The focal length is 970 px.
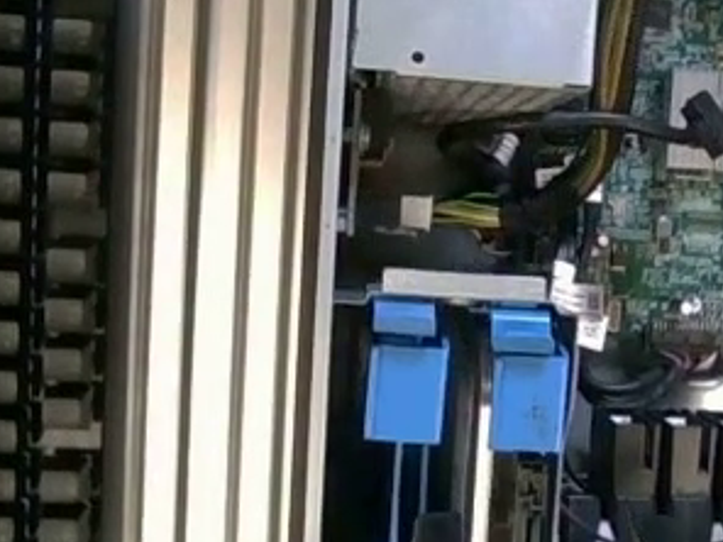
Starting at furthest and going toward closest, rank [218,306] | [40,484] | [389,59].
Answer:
[218,306] > [40,484] > [389,59]

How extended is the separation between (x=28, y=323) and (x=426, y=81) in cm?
21.0

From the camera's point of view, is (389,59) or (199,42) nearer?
(389,59)

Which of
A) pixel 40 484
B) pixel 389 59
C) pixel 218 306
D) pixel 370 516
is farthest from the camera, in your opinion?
pixel 218 306

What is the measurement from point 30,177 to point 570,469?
0.239 metres

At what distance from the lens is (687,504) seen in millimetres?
329

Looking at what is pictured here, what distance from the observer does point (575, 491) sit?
1.185 ft

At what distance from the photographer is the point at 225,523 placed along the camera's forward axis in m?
0.424

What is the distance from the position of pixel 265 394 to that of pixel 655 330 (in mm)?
170

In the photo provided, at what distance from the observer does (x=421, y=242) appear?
0.320 m

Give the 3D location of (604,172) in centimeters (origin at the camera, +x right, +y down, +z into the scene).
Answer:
(8.3, -3.4, 32.3)

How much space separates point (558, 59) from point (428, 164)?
0.462ft

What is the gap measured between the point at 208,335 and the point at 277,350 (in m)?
0.030

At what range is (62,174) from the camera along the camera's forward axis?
0.381 m

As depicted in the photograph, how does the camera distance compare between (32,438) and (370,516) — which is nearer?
(370,516)

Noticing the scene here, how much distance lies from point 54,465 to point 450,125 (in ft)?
0.676

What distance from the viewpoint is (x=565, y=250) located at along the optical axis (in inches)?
13.58

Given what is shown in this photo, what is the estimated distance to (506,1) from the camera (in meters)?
0.245

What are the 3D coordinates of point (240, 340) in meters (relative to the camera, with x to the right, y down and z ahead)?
(-0.050, 0.030, 0.418)

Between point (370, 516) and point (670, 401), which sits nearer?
point (370, 516)

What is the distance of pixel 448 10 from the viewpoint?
0.246 meters

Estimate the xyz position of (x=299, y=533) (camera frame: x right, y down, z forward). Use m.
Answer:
(-0.016, 0.070, 0.258)

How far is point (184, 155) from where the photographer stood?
1.357 ft
